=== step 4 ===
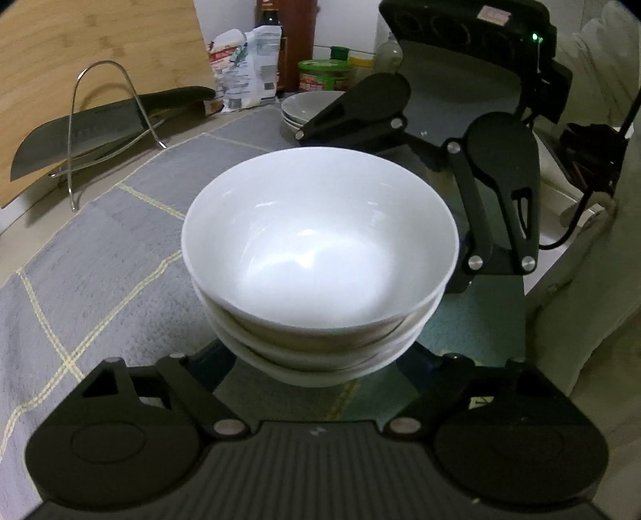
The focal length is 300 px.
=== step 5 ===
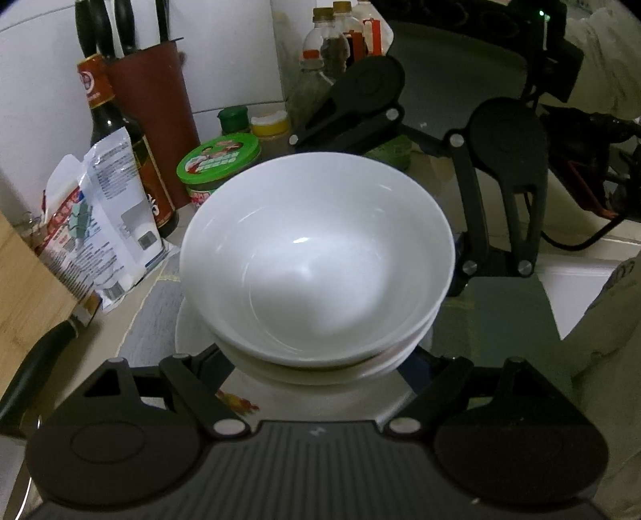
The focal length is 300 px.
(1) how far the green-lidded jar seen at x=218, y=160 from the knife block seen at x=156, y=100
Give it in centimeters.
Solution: The straight-line distance between the green-lidded jar seen at x=218, y=160 and the knife block seen at x=156, y=100 is 11.8cm.
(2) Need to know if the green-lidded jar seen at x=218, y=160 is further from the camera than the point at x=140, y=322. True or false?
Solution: True
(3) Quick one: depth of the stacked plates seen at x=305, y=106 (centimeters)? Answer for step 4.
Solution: The distance between the lens and the stacked plates seen at x=305, y=106 is 37.0cm.
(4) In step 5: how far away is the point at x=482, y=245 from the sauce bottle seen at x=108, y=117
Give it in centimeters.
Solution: Measured point to point, the sauce bottle seen at x=108, y=117 and the point at x=482, y=245 are 33.9cm apart.
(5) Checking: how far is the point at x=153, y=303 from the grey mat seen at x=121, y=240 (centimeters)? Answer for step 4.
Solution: The estimated distance from the grey mat seen at x=121, y=240 to the point at x=153, y=303 is 8.5cm.
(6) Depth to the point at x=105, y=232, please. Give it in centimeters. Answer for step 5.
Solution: Measured from the camera, the point at x=105, y=232 is 24.1cm away.
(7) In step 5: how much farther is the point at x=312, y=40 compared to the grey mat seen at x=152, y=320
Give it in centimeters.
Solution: The distance from the camera to the point at x=312, y=40 minus the distance to the grey mat seen at x=152, y=320 comes out to 10.7cm.
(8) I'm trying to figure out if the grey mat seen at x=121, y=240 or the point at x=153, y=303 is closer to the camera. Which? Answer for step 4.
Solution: Of the two, the grey mat seen at x=121, y=240 and the point at x=153, y=303, the one nearest the camera is the point at x=153, y=303.
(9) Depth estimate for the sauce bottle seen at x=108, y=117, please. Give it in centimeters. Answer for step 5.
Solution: In camera coordinates, the sauce bottle seen at x=108, y=117 has a depth of 22.4cm.
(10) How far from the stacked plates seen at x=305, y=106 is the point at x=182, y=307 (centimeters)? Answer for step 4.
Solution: The vector from the point at x=182, y=307 to the stacked plates seen at x=305, y=106 has a length of 32.0cm.
